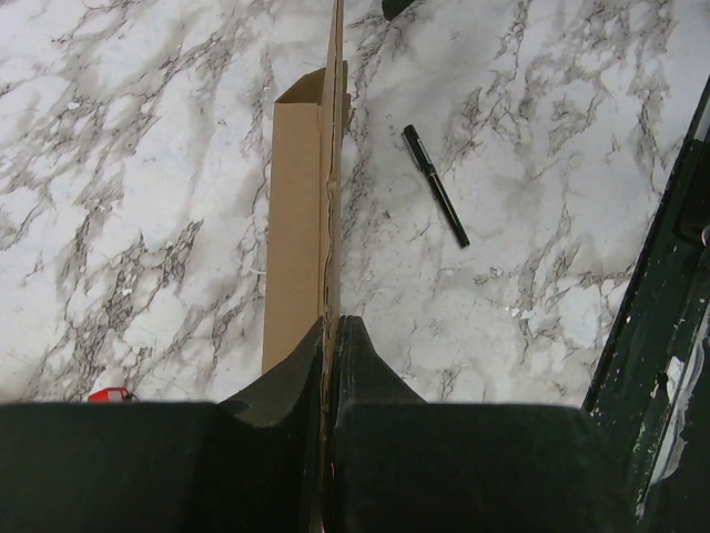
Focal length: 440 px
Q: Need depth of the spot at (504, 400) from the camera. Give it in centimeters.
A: 36.9
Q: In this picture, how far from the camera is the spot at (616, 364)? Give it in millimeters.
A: 379
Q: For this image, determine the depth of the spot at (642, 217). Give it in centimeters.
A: 41.4
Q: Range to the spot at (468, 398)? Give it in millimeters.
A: 369
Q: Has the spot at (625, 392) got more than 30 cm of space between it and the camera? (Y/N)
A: Y
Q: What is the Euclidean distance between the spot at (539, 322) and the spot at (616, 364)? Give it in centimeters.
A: 7.5
